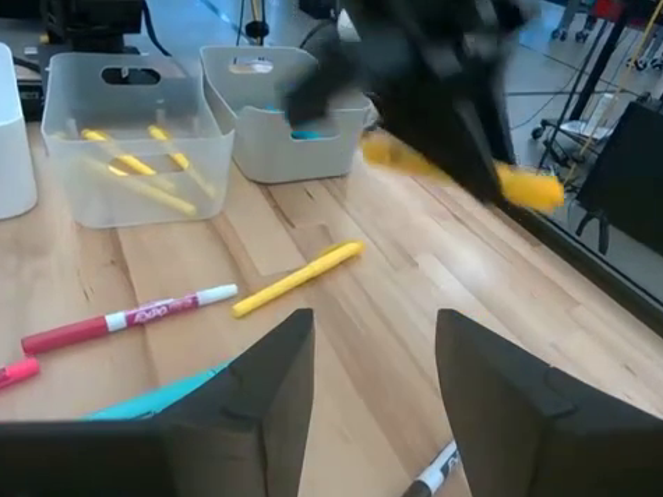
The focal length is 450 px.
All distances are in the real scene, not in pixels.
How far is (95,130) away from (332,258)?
0.31 m

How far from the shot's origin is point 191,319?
31.6 centimetres

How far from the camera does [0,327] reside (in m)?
0.28

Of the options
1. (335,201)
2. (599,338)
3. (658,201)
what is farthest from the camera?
(658,201)

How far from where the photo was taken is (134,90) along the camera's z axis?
49.6cm

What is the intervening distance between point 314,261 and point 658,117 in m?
2.27

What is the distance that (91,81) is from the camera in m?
0.48

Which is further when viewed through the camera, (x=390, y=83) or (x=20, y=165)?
(x=20, y=165)

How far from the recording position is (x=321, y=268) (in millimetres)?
368

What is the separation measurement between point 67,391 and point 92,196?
0.16 meters

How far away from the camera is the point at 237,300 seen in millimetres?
336

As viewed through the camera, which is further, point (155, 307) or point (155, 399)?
point (155, 307)

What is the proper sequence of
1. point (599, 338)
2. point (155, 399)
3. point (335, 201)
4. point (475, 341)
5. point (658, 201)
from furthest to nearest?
1. point (658, 201)
2. point (335, 201)
3. point (599, 338)
4. point (155, 399)
5. point (475, 341)

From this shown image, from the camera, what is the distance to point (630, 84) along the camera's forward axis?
314.7 cm

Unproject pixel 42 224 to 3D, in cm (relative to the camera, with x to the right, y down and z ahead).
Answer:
(-23.4, -2.0, 36.7)

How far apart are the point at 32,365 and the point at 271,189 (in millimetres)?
263

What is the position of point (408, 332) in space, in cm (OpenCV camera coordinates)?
(5.7, 6.3, 33.8)

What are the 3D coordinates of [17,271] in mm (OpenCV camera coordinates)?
(-224, 16, 323)

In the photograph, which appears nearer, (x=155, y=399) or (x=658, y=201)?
(x=155, y=399)

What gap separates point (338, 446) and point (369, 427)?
0.02 metres

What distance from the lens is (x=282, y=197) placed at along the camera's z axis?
45.5cm

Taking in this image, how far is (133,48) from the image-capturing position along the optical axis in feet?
1.70
